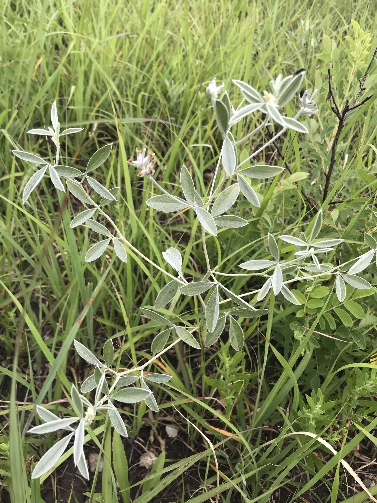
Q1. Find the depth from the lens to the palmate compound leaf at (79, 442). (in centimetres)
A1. Around 37.1 centimetres.

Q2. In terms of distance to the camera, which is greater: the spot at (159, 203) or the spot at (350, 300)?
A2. The spot at (350, 300).

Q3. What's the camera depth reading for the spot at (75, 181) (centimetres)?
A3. Around 46.3 centimetres.

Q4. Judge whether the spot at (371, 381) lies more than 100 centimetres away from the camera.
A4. No.

